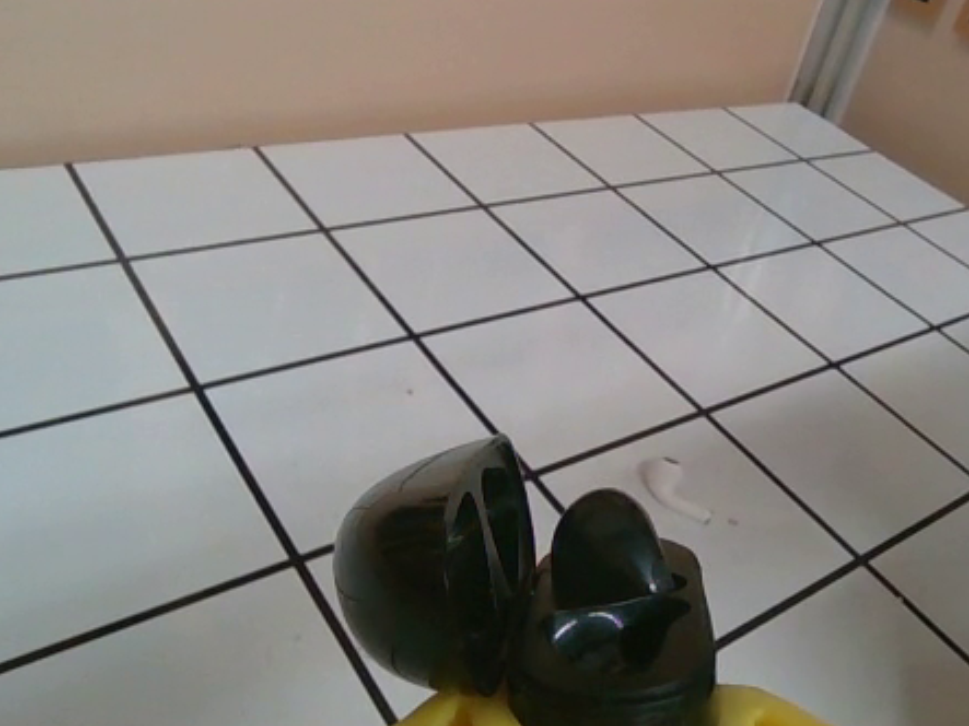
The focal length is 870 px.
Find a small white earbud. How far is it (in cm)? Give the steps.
Location: (663, 475)
Edge pixels: (652, 459), (691, 520)
Size in pixels = sqrt((691 - 652)^2 + (520 - 459)^2) = 72 px
Real size: about 3.0 cm
Depth = focal length * real size / size in pixels = 870 * 3.0 / 72 = 36.2 cm
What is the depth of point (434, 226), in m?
0.487
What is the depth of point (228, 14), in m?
0.467
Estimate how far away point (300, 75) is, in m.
0.513
